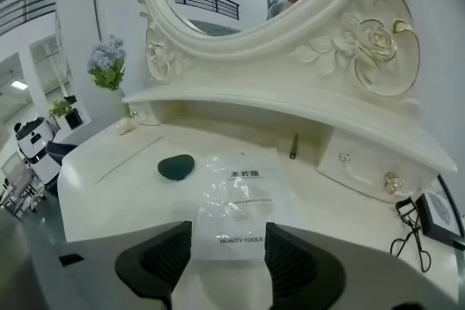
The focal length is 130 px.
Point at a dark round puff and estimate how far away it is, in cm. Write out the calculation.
Pixel: (177, 167)
Edges: (159, 173), (194, 163)
Size in pixels = sqrt((194 - 159)^2 + (173 - 163)^2) = 36 px
Real size: about 5.3 cm
Depth = focal length * real size / size in pixels = 130 * 5.3 / 36 = 19.1 cm
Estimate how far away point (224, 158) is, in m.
0.21
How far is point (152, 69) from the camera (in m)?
0.36
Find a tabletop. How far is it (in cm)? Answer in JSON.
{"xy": [106, 183], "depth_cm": 18.5}
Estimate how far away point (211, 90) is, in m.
0.22
